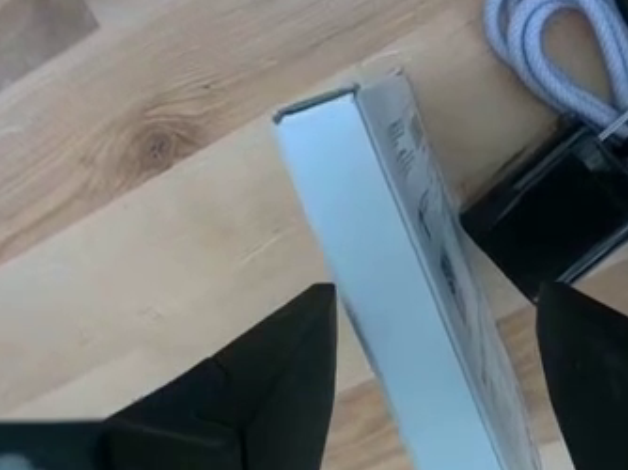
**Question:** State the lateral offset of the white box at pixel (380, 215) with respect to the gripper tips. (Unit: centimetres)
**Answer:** 1.1 cm left

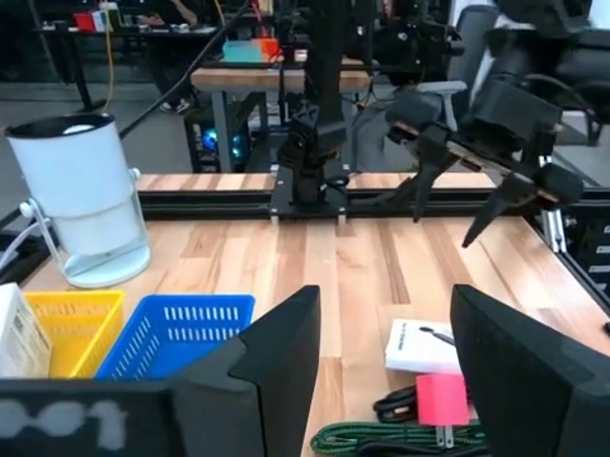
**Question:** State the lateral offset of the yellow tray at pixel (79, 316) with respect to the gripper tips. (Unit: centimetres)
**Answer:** 29.0 cm left

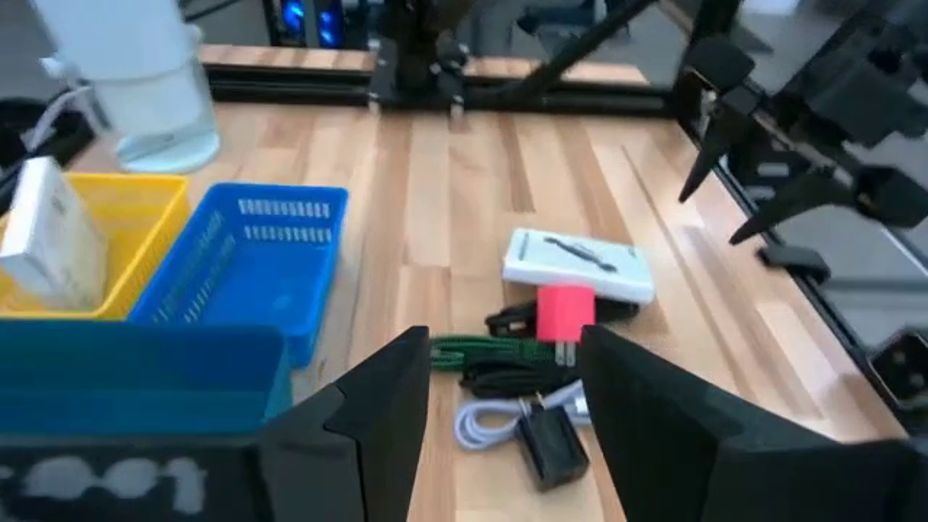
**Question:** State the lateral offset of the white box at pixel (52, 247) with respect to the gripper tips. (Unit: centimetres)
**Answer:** 28.8 cm left

